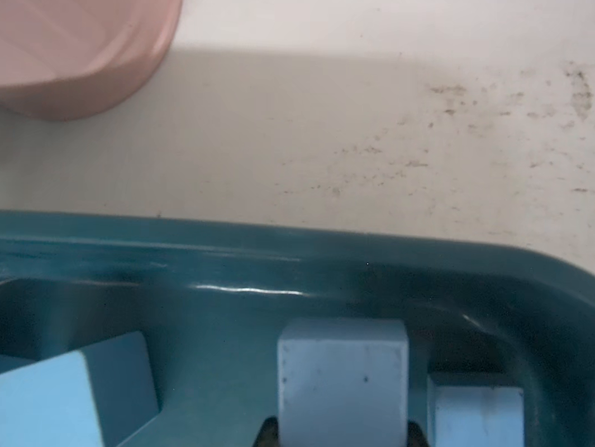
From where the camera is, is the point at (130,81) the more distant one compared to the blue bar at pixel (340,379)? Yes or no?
yes
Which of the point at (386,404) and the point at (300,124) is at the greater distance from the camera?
the point at (300,124)
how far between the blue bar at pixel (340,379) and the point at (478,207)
8.8 cm
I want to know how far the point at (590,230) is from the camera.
12.7 cm
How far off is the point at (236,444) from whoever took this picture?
13.8 cm
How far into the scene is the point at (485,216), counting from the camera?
13.2 cm
